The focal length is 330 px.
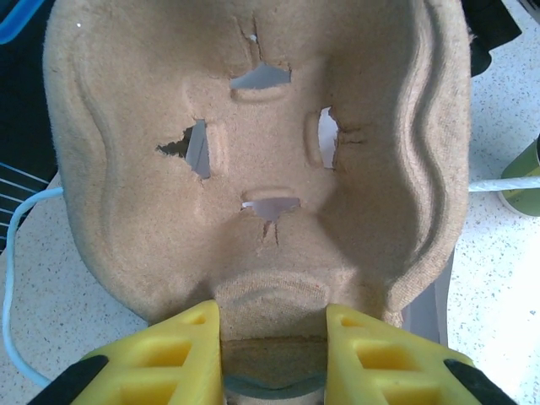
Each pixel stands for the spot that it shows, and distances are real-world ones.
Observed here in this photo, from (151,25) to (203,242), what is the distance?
6.5cm

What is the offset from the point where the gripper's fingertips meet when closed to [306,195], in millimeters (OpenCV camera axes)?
(12, -37, 24)

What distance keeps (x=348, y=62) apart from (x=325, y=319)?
0.238 feet

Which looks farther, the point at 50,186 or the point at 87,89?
the point at 50,186

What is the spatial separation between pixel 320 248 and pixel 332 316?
2.2 centimetres

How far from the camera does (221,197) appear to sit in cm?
11.8

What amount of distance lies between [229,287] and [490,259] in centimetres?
36.6

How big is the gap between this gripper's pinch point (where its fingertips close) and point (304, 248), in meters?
0.023

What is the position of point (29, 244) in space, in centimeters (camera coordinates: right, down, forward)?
(-33.2, 5.8, 44.8)

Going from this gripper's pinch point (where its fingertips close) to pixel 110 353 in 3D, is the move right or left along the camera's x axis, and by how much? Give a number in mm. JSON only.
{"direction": "left", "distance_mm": 33}

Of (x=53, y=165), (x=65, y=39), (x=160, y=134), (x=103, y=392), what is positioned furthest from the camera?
(x=53, y=165)

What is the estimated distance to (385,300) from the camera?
0.086 meters

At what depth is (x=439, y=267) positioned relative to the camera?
0.083 m

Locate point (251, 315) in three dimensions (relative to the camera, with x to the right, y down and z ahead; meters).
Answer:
(-0.005, 0.030, 0.086)

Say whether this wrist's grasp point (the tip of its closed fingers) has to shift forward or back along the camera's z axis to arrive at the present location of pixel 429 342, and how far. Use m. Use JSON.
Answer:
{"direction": "back", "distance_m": 0.025}

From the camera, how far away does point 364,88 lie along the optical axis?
0.302 ft

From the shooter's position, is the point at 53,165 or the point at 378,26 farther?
the point at 53,165

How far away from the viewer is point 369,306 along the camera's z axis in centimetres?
9.0

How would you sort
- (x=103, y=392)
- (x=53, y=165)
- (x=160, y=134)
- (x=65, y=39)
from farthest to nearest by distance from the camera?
(x=53, y=165) → (x=160, y=134) → (x=65, y=39) → (x=103, y=392)

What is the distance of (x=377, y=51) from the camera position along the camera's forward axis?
0.087 meters

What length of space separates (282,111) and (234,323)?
71 millimetres

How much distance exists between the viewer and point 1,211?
1.408ft

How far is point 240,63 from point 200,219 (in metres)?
0.053

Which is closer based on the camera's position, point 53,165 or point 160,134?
point 160,134

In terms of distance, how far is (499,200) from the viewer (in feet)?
1.203

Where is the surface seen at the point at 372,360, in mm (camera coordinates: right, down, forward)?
(22, 34, 71)

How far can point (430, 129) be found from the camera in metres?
0.076
